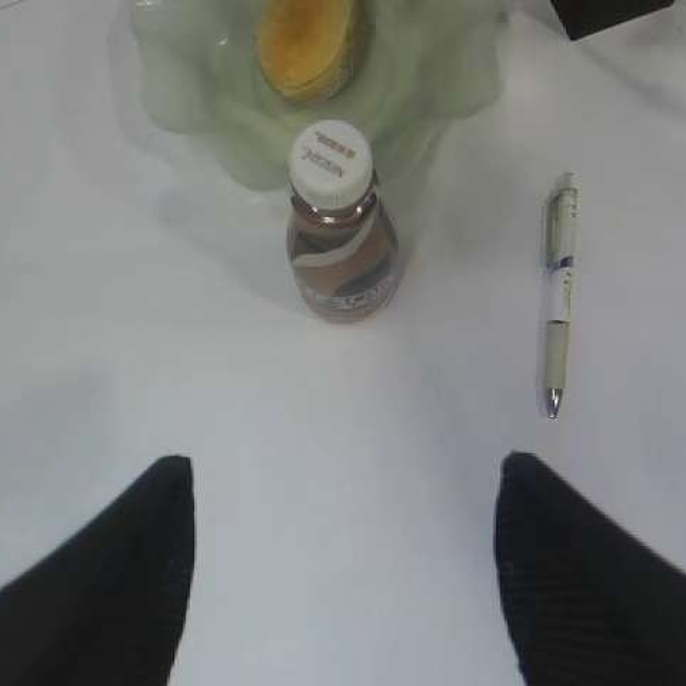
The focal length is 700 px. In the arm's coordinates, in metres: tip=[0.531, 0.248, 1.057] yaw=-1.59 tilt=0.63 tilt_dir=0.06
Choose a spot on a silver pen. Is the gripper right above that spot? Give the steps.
Silver pen: at (563, 207)
Going straight down, the gripper lands at: (365, 507)
Offset right in the image ≈ 0.118 m
Offset up in the image ≈ 0.174 m
Image right, in the arm's axes = (cos(yaw), sin(yaw)) = (cos(-1.59), sin(-1.59)) = (-0.019, -1.000)
Image up, in the arm's axes = (-sin(yaw), cos(yaw)) = (1.000, -0.019)
Move = offset right × image right + offset up × image up = 0.118 × (-0.019, -1.000) + 0.174 × (1.000, -0.019) = (0.172, -0.121) m
Goal = tip + move = (0.531, 0.248) + (0.172, -0.121) = (0.703, 0.127) m
Distance to move = √(0.172² + (-0.121)²) = 0.210 m
Lined up (within 0.02 m)? 0.210 ≥ 0.02, so no
